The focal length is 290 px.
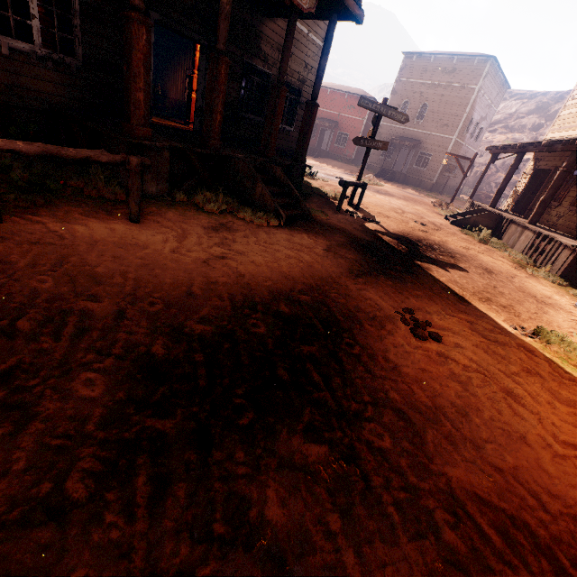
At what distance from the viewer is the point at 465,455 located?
83.3 inches

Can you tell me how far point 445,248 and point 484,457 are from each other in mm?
7207

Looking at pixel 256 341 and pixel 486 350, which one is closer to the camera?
pixel 256 341

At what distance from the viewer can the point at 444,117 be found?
1064 inches

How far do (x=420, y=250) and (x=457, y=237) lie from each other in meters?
4.04

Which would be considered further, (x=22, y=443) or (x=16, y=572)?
(x=22, y=443)

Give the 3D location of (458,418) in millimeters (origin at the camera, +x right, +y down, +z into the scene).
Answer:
(1430, 1096, 2428)

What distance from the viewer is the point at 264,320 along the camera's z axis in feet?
9.80

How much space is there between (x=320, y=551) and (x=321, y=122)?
38.6 m

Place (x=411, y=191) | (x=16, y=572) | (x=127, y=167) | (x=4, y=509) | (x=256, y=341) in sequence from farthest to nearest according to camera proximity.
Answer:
(x=411, y=191), (x=127, y=167), (x=256, y=341), (x=4, y=509), (x=16, y=572)

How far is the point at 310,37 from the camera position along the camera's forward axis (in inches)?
424

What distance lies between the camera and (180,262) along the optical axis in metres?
3.62

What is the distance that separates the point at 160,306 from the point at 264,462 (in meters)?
1.70

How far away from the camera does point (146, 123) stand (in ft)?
16.3

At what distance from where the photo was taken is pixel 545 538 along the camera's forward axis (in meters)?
1.73

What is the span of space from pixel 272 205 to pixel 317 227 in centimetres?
119

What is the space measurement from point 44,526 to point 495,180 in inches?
2019

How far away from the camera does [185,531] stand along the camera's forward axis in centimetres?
134

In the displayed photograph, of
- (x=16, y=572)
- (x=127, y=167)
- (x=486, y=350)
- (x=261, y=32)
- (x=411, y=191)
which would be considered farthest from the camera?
(x=411, y=191)

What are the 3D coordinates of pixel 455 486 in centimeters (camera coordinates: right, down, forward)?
(110, 130, 189)

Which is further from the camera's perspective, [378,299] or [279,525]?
[378,299]

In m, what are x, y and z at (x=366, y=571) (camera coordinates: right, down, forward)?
(0.38, 1.36, 1.39)

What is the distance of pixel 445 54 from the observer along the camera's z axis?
84.8 ft
